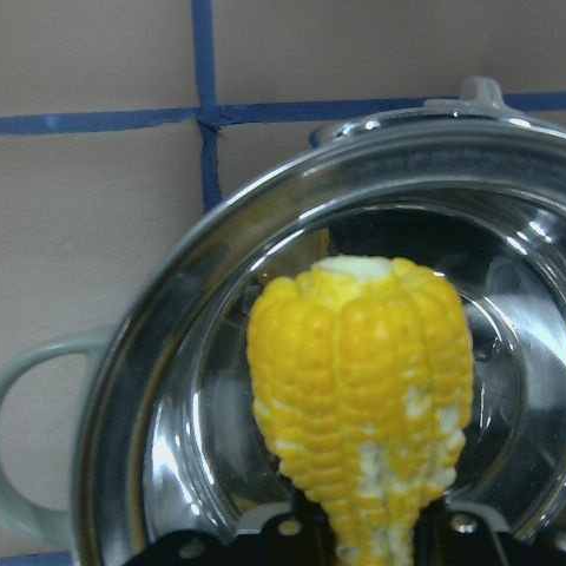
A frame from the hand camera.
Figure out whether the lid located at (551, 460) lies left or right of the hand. Right.
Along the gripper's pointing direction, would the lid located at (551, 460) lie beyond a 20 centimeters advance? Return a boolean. False
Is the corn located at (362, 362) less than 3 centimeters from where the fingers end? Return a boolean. False
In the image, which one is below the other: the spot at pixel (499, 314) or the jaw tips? The jaw tips.
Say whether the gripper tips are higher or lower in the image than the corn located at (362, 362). Lower.
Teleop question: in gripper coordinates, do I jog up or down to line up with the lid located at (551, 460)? Down.
